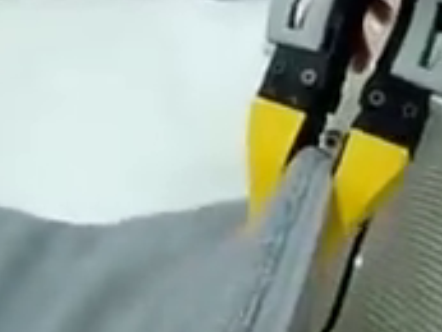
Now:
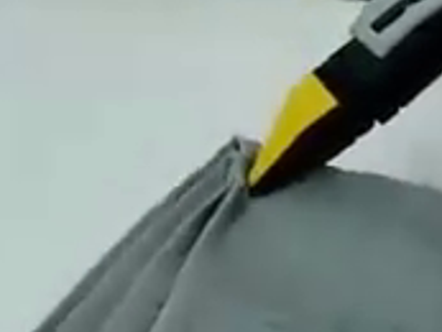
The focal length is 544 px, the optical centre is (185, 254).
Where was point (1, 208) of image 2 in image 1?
out of view
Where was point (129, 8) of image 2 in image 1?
out of view
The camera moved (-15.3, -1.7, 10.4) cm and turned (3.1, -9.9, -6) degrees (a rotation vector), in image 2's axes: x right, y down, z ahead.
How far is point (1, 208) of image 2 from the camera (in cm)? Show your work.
In image 1: out of view, so can't triangulate
Estimated depth ≈ 24.3 cm
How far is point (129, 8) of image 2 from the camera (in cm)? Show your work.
In image 1: out of view, so can't triangulate
Estimated depth ≈ 43.3 cm
